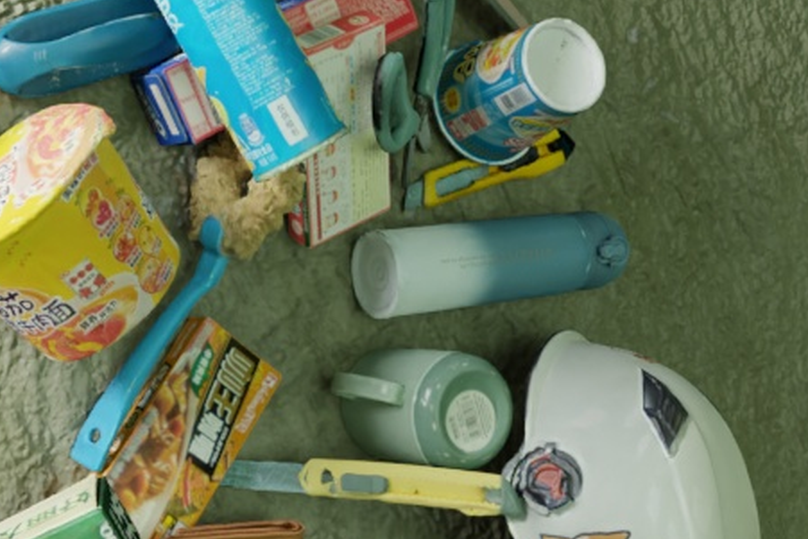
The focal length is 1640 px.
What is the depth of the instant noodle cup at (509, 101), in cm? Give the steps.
Edges: (443, 138), (588, 32)
Actual span parallel to the image plane ≈ 13.2 cm
Span in the image = √((588 - 443)² + (138 - 32)²) = 180 px
Distance from the camera = focal length × actual span / span in the image = 1640 × 13.2 / 180 = 120.3 cm
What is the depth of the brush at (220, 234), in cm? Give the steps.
Edges: (297, 160), (74, 461)
Actual span parallel to the image plane ≈ 24.9 cm
Span in the image = √((297 - 74)² + (461 - 160)²) = 375 px
Distance from the camera = focal length × actual span / span in the image = 1640 × 24.9 / 375 = 108.9 cm
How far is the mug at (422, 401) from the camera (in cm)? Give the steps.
Edges: (330, 390), (514, 407)
Actual span parallel to the image plane ≈ 12.9 cm
Span in the image = √((514 - 330)² + (407 - 390)²) = 185 px
Distance from the camera = focal length × actual span / span in the image = 1640 × 12.9 / 185 = 114.4 cm
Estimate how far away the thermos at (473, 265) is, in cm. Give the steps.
Edges: (350, 278), (628, 241)
Actual span parallel to the image plane ≈ 20.8 cm
Span in the image = √((628 - 350)² + (278 - 241)²) = 280 px
Distance from the camera = focal length × actual span / span in the image = 1640 × 20.8 / 280 = 121.8 cm
